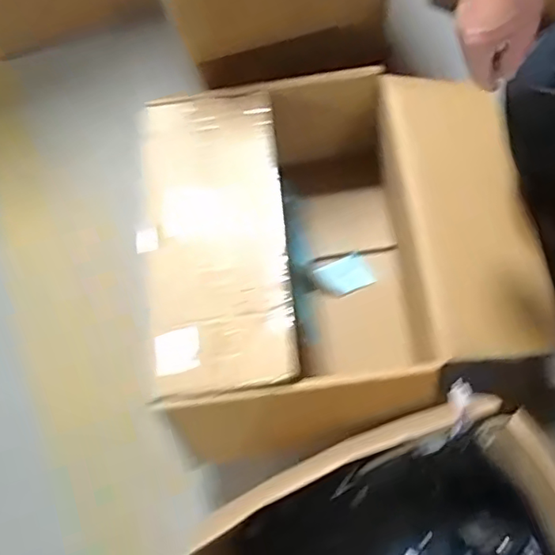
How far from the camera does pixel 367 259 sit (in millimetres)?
1158

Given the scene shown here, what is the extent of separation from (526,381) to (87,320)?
33.86 inches

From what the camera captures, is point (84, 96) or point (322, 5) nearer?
point (322, 5)

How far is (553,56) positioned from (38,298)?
100.8cm

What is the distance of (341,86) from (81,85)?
952 mm

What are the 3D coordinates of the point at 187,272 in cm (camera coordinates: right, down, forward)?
(-13.7, -0.9, 90.6)

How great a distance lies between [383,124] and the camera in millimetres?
1083

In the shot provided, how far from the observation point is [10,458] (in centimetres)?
118.2

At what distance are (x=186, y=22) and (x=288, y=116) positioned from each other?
243 millimetres

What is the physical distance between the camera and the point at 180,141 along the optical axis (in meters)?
0.971

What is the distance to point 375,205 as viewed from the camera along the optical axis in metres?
1.193

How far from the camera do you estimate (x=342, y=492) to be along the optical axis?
0.914 m

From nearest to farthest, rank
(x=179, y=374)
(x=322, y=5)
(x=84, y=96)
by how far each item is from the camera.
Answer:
(x=179, y=374) < (x=322, y=5) < (x=84, y=96)

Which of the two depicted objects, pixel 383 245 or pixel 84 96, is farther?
pixel 84 96

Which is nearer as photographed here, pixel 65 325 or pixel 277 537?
pixel 277 537

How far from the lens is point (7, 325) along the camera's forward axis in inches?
46.69

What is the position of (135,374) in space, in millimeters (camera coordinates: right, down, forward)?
(-287, 197, 1206)

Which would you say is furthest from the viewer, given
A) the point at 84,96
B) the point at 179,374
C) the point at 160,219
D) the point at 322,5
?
the point at 84,96

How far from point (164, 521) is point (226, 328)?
1.642 feet

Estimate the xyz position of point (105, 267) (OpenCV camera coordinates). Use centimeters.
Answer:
(-34.2, -2.2, 118.2)

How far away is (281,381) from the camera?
0.827 m

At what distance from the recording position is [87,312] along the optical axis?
1.197 metres

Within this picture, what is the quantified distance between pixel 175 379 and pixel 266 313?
0.531 ft
